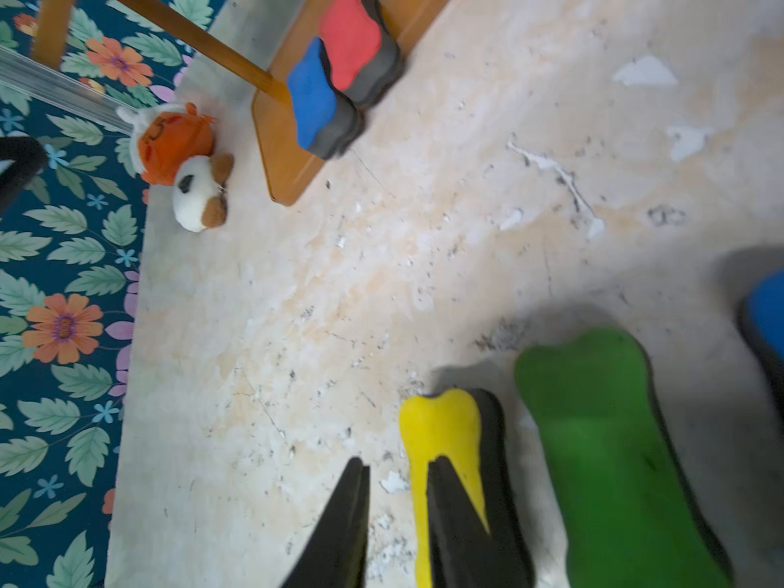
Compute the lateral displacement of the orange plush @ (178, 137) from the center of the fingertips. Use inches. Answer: Left by 9.1 inches
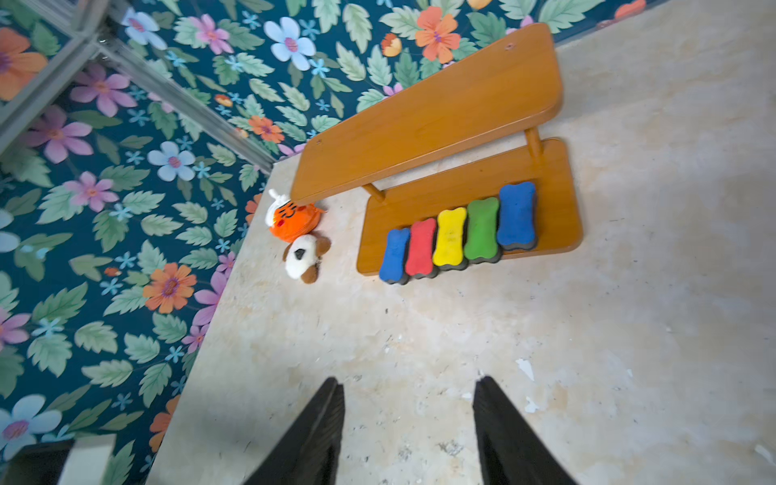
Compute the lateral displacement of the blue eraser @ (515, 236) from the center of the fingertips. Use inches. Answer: Right by 4.6 inches
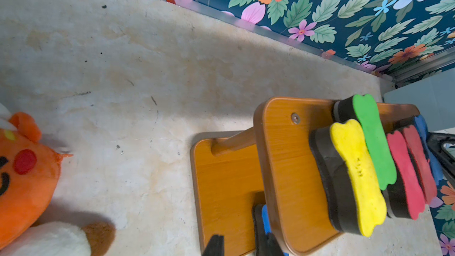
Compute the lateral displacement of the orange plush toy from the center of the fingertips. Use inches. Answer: Left by 5.9 inches
